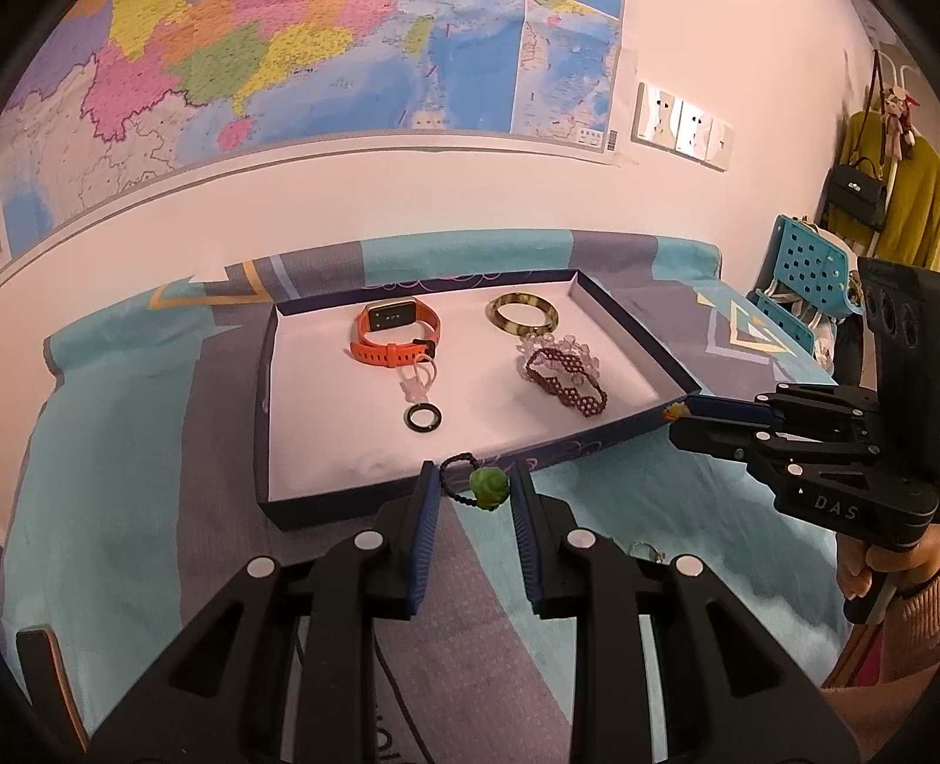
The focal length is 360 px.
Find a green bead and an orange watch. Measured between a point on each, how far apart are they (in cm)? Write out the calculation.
Green bead: at (487, 481), depth ~ 11.9 cm
Orange watch: at (389, 314), depth ~ 28.7 cm
Gap in the image plane ~ 11.4 cm
Depth gap = 28.7 - 11.9 = 16.8 cm
Straight-line distance = sqrt(gap in the image plane**2 + depth gap**2) = sqrt(11.4**2 + 16.8**2) = 20.3 cm
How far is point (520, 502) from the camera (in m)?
0.098
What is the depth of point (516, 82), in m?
0.281
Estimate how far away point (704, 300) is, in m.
0.421
